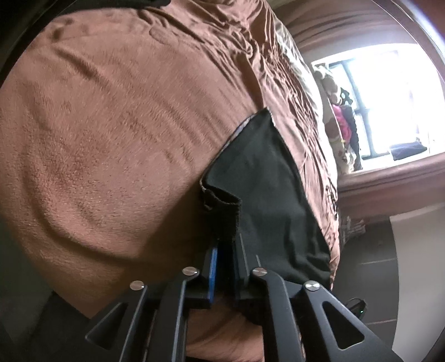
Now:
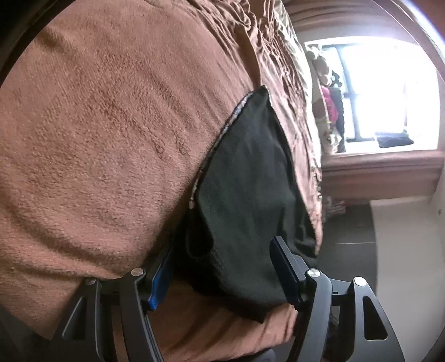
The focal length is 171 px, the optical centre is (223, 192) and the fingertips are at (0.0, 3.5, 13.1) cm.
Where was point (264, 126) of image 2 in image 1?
[267, 144]
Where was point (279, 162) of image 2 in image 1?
[284, 177]
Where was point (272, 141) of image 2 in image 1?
[276, 157]
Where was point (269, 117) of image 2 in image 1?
[272, 136]
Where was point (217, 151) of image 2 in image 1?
[217, 161]
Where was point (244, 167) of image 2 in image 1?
[244, 178]
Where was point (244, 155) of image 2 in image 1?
[244, 167]
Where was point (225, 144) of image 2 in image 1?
[225, 156]
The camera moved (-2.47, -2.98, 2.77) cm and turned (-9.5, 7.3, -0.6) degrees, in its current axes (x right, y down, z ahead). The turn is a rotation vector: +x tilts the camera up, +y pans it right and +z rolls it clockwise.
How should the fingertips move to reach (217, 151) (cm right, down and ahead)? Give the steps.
Match in image 1: (217, 161)
Lens distortion: small
Corrected for the turn = (217, 161) rotated by (9.5, -7.3, 0.6) degrees = (195, 130)
Disparity in x = 195 - 217 = -22 px
Pixels from centre = 195 - 223 = -28 px
Depth = (focal length · move right - pixels from centre · move ahead) / disparity = (171 · (-2.47) - (-28) · 2.77) / (-22) = (-422.37 - (-77.56)) / (-22) = -344.81 / (-22) = 15.7 cm
Right of the camera = (x - centre x) · depth / focal length = (217 - 223) · 15.7 / 171 = -0.6 cm
Down from the camera = (y - centre y) · depth / focal length = (151 - 192) · 15.7 / 171 = -3.8 cm
From the fingertips = (right, down, depth) - fingertips = (-0.6, -3.8, 15.7) - (0.0, 3.5, 13.1) = (-0.6, -7.3, 2.6) cm
Between the fingers? no
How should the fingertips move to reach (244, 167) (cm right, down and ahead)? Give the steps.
Match in image 1: (244, 178)
Lens distortion: small
Corrected for the turn = (244, 178) rotated by (9.5, -7.3, 0.6) degrees = (223, 149)
Disparity in x = 223 - 244 = -21 px
Pixels from centre = 223 - 223 = 0 px
Depth = (focal length · move right - pixels from centre · move ahead) / disparity = (171 · (-2.47) - 0 · 2.77) / (-21) = (-422.37 - 0) / (-21) = -422.37 / (-21) = 20.1 cm
Right of the camera = (x - centre x) · depth / focal length = (244 - 223) · 20.1 / 171 = 2.5 cm
Down from the camera = (y - centre y) · depth / focal length = (167 - 192) · 20.1 / 171 = -2.9 cm
From the fingertips = (right, down, depth) - fingertips = (2.5, -2.9, 20.1) - (0.0, 3.5, 13.1) = (2.5, -6.4, 7.0) cm
Between the fingers? no
